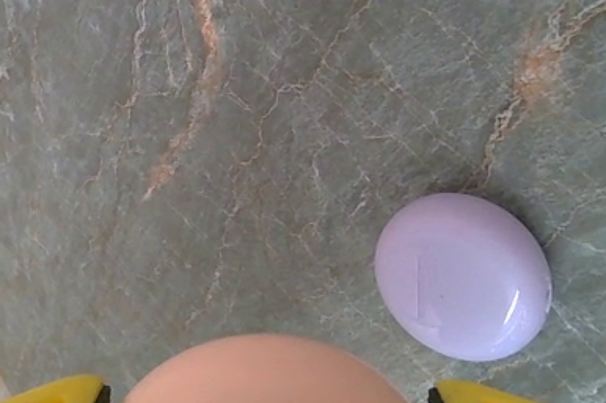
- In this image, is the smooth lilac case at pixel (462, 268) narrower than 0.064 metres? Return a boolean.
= true
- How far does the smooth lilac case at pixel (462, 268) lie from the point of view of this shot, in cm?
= 16.1
